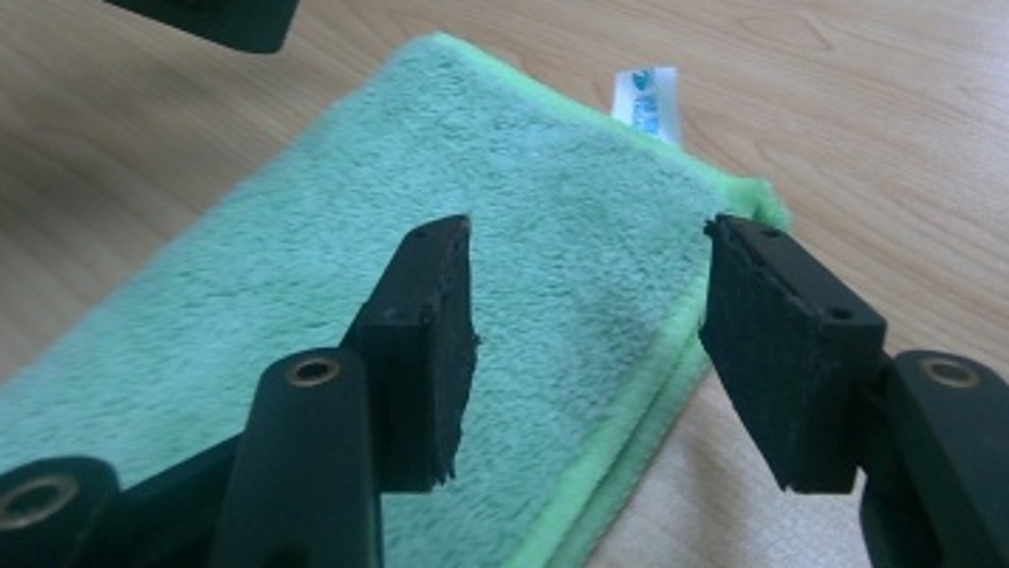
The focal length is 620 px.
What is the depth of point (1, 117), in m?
0.23
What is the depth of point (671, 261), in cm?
14.0
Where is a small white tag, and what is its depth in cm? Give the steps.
Location: (645, 86)
Edge pixels: (647, 69), (647, 134)
Size in the image = 134 - 69 = 65 px
Physical size ~ 1.8 cm
Depth = focal length * physical size / size in the image = 620 * 1.8 / 65 = 17.2 cm
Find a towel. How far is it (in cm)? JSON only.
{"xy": [450, 139], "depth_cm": 17.1}
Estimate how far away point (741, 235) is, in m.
0.09
